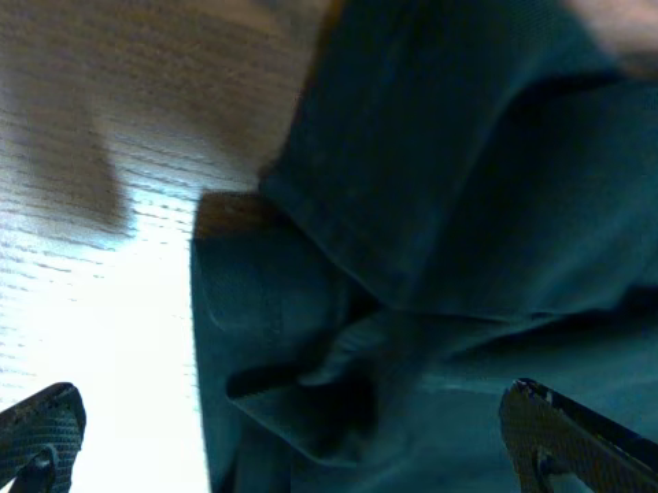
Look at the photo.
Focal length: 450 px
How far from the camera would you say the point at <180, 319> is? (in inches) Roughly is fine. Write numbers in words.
six inches
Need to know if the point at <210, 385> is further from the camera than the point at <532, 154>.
yes
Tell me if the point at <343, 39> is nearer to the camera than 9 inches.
yes
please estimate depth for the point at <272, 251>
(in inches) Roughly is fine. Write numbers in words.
five inches
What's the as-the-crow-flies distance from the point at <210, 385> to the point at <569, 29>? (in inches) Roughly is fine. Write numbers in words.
six inches
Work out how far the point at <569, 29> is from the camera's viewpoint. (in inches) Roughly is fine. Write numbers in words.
five inches
